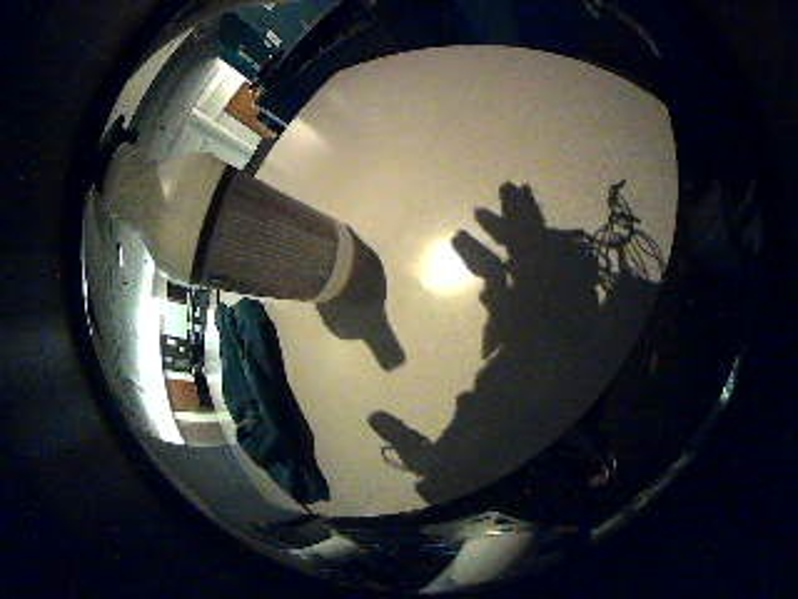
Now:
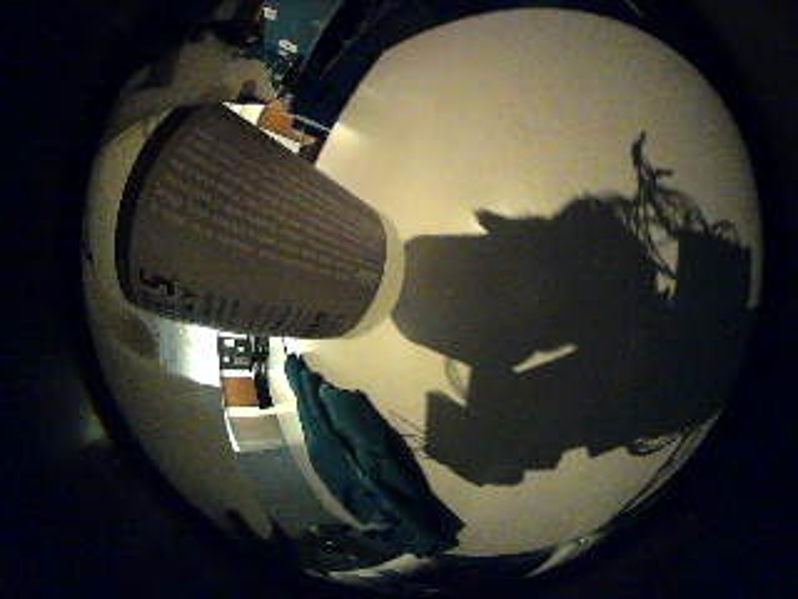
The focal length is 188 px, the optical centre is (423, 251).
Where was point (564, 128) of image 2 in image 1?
[371, 135]
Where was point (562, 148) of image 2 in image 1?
[364, 146]
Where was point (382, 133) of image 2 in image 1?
[307, 140]
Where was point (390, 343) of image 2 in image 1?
hidden
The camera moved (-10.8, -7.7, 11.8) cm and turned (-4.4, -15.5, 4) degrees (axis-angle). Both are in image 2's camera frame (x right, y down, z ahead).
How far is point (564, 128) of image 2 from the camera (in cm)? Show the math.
Same point in image 1: (371, 135)
Lens distortion: too large to triangulate
Depth by eye ≈ 8.6 cm
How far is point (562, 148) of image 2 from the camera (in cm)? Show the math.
Same point in image 1: (364, 146)
Lens distortion: too large to triangulate
Depth by eye ≈ 8.7 cm
